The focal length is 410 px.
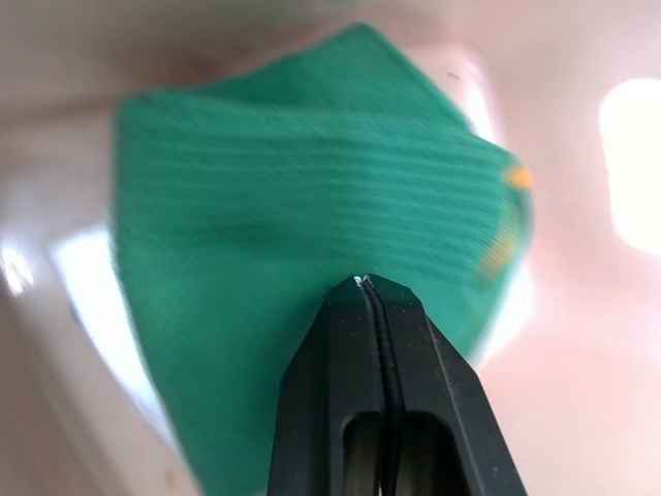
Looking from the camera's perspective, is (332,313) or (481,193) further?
(481,193)

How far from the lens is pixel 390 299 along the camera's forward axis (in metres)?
0.076

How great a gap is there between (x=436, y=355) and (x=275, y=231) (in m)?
0.045

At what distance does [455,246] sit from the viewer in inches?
4.14

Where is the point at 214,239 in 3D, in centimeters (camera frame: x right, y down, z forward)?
(-2.5, -0.1, 8.9)

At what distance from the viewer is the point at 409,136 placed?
101 millimetres

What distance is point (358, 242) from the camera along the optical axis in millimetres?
97

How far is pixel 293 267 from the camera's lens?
9.3cm

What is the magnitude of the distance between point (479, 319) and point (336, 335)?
0.064 meters

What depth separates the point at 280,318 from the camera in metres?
0.090

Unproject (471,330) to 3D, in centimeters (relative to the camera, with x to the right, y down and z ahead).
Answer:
(4.0, 2.4, 11.5)

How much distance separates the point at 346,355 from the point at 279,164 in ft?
0.154

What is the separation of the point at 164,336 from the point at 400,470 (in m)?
0.056

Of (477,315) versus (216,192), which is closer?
(216,192)

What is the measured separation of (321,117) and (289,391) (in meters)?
0.062

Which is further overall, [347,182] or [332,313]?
[347,182]

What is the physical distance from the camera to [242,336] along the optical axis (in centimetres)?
8.8

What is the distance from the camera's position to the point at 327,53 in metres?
0.104

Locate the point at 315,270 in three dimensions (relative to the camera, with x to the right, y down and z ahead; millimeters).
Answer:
(-3, 6, 93)

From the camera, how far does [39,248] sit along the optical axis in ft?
0.315

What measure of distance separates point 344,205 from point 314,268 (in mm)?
17
